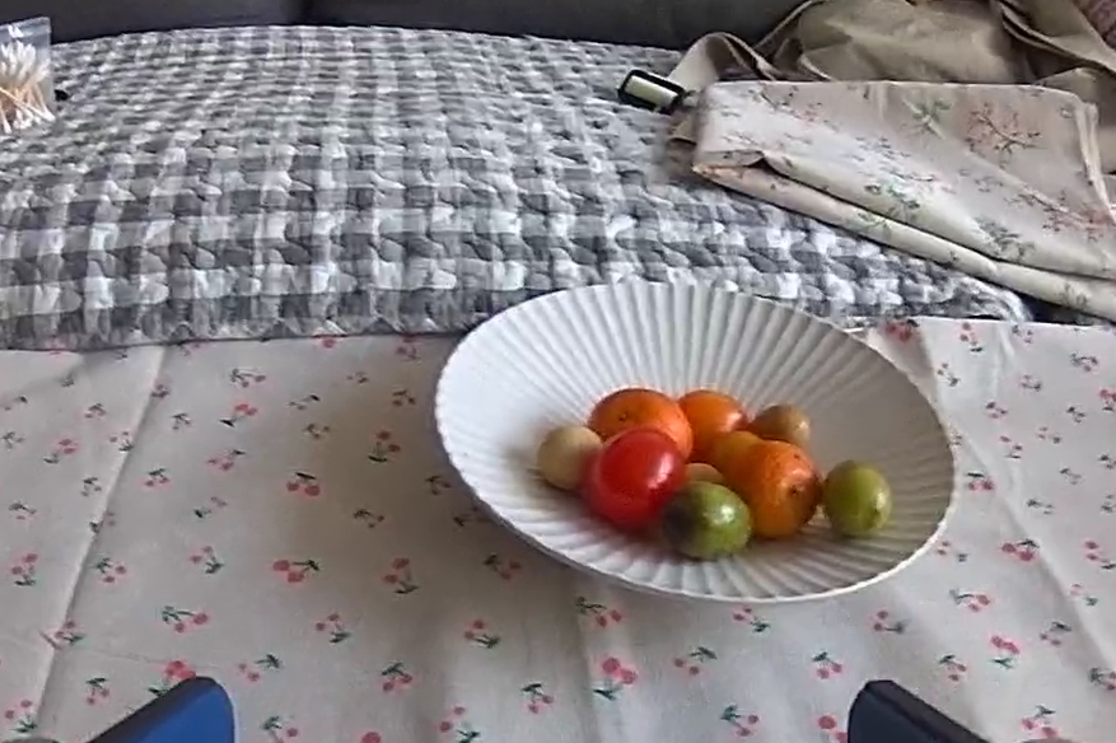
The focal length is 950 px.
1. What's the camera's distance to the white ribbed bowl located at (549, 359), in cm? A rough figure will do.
Estimated at 43 cm.
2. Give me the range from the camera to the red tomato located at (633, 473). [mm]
It's roughly 340 mm from the lens.
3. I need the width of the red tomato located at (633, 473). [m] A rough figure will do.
Around 0.03 m across.
